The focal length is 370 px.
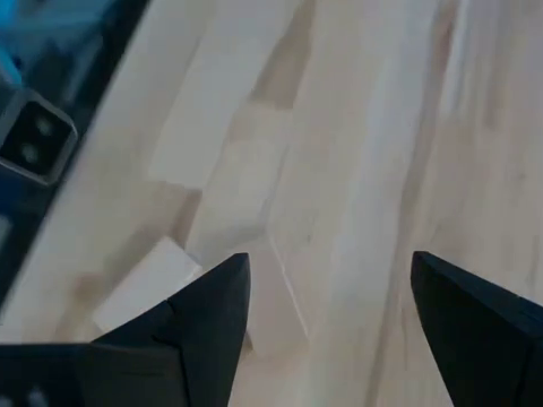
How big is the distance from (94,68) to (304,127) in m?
0.161

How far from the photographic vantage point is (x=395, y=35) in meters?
0.256

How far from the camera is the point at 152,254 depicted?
0.215 meters

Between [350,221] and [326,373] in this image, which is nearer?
[326,373]

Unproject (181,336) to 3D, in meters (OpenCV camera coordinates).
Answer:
(-0.015, 0.022, 0.062)

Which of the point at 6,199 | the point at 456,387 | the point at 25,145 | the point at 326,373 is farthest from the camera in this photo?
the point at 6,199

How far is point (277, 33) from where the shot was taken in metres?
0.268

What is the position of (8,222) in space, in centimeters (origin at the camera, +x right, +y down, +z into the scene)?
(-16.9, 1.2, 24.7)

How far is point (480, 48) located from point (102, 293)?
0.297 metres

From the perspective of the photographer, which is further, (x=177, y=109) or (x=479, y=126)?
(x=177, y=109)

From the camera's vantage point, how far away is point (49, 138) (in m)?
0.232

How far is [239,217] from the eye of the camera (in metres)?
0.231

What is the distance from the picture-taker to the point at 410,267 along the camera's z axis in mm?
210

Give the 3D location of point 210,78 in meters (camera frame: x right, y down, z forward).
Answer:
(-0.042, -0.089, 0.264)

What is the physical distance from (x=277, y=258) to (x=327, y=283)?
33mm

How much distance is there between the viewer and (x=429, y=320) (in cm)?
9.0

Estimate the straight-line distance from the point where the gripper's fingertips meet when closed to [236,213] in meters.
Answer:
0.131

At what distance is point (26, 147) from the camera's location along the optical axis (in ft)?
0.723

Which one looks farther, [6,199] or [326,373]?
[6,199]

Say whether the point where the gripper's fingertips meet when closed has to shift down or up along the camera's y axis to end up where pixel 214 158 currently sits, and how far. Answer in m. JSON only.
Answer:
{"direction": "up", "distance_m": 0.048}

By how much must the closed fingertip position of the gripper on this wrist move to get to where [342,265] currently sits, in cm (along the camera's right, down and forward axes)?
(2.3, 1.8, 10.7)

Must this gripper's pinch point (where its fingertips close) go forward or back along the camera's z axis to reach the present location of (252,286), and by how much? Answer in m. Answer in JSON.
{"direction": "forward", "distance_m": 0.109}

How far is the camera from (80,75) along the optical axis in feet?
0.873

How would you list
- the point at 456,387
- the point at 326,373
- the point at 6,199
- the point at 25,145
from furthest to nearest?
1. the point at 6,199
2. the point at 25,145
3. the point at 326,373
4. the point at 456,387

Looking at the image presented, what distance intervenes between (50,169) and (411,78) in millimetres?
241

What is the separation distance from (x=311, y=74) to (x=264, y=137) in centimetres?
5.8

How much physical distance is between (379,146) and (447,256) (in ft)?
0.262
